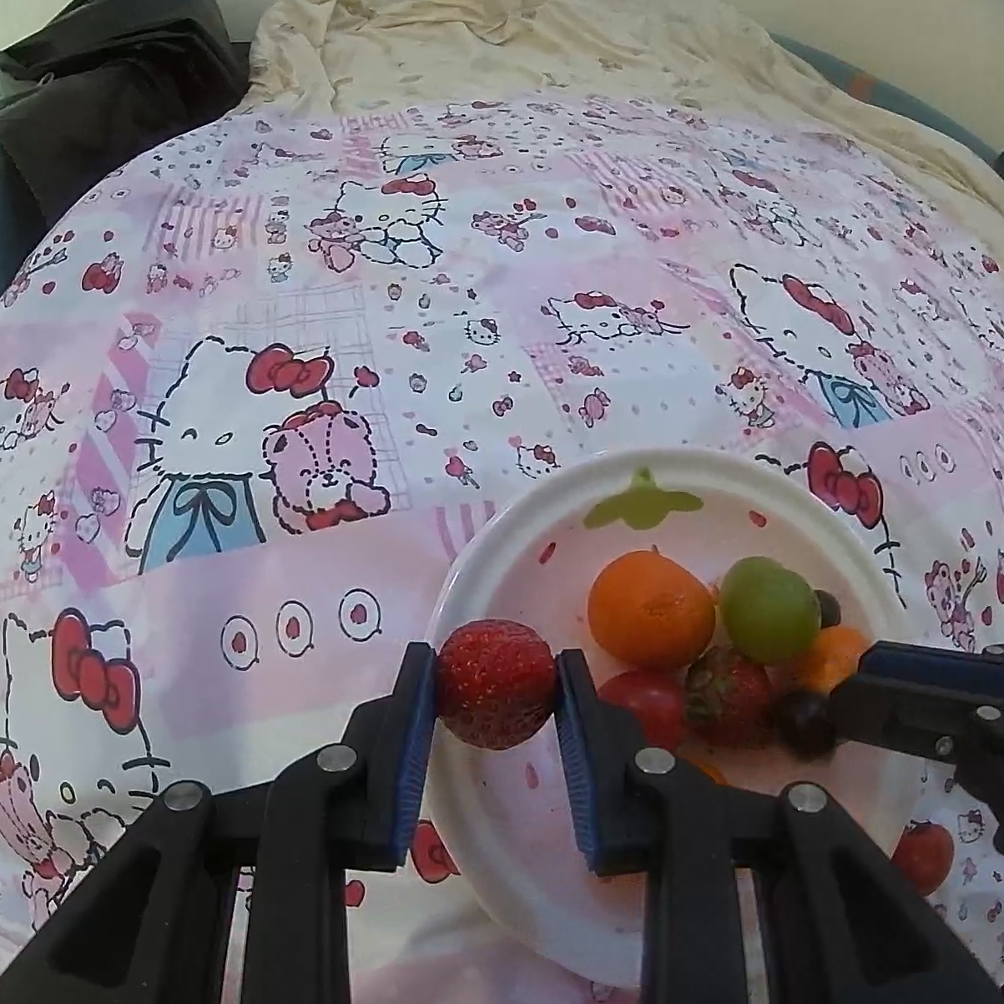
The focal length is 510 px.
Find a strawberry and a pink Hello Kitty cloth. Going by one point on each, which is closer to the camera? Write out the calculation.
Strawberry: pixel (496, 668), depth ≈ 11.1 cm
Pink Hello Kitty cloth: pixel (222, 442), depth ≈ 19.0 cm
Depths: 11.1 < 19.0
Closer to the camera: strawberry
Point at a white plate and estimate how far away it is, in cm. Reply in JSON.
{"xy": [500, 808], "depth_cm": 14.3}
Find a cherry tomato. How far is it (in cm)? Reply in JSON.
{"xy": [648, 695], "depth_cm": 14.7}
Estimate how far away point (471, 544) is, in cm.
17.0
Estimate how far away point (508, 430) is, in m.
0.208
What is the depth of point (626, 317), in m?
0.255
